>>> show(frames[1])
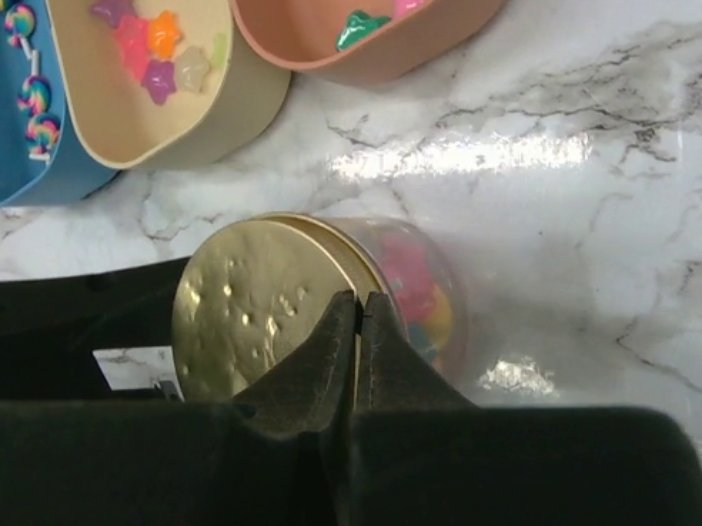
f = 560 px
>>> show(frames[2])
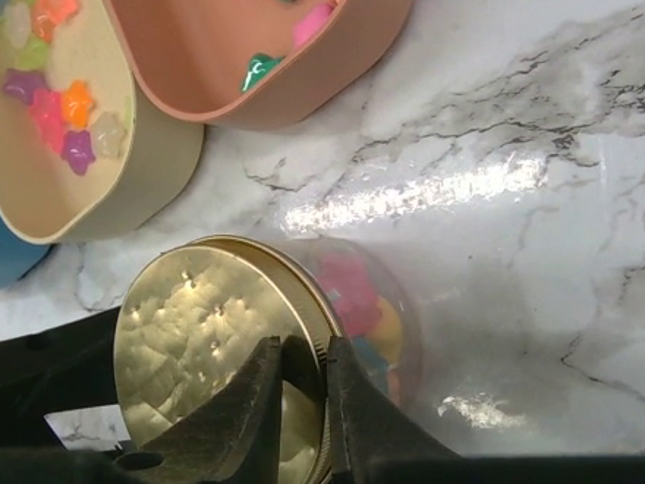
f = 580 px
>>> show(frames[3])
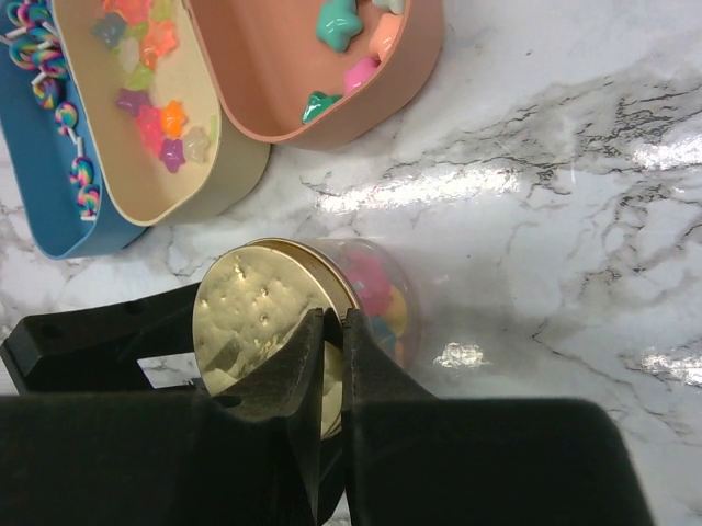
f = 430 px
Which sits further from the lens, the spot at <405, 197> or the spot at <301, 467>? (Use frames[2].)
The spot at <405, 197>
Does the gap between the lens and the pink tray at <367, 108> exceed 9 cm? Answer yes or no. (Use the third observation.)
Yes
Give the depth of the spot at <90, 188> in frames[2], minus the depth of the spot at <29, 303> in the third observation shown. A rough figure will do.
-13 cm
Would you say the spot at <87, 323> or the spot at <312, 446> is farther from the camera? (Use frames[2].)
The spot at <87, 323>
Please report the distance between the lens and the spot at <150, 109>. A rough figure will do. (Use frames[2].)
21 cm
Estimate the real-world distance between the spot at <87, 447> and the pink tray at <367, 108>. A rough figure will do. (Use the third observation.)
17 cm
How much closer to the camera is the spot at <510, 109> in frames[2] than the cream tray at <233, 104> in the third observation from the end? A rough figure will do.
3 cm
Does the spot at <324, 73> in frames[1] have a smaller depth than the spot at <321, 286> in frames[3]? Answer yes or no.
No
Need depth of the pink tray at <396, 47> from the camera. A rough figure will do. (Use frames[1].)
18 cm
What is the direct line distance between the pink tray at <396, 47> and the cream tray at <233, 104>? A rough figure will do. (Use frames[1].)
7 cm
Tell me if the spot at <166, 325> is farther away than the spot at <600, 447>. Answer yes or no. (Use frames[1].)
Yes
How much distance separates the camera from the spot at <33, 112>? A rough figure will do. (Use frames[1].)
33 cm
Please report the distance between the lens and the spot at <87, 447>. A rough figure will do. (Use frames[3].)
3 cm
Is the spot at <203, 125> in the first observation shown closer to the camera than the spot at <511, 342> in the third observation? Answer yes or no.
No
